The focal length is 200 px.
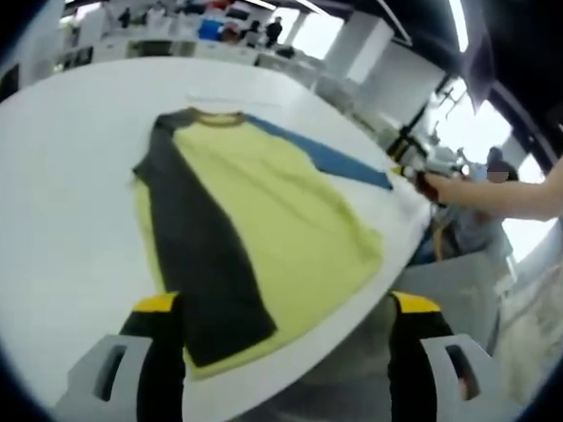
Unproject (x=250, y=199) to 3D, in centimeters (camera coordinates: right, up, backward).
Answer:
(-4.3, 1.7, -28.0)

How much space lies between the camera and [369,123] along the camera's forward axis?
4.585 m

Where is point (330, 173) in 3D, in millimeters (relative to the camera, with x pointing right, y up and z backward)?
(106, 82, -426)

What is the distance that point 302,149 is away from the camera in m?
0.444

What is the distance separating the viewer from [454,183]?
0.347 metres

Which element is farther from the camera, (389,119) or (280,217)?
(389,119)

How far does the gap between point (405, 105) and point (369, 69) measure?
47.96 inches

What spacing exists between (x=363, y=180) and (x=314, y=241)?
0.283 meters

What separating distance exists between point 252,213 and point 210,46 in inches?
91.79

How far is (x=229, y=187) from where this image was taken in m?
0.277

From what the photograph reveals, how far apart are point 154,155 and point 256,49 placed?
253.8cm

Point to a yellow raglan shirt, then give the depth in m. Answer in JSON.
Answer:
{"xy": [276, 227], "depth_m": 0.267}

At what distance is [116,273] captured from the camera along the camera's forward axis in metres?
0.144

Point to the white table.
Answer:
(48, 227)

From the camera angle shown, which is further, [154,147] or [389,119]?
[389,119]

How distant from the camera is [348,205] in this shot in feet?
1.138

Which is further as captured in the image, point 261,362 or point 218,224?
point 218,224

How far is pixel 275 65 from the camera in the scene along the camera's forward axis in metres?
1.994

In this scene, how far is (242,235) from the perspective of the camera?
0.239 m
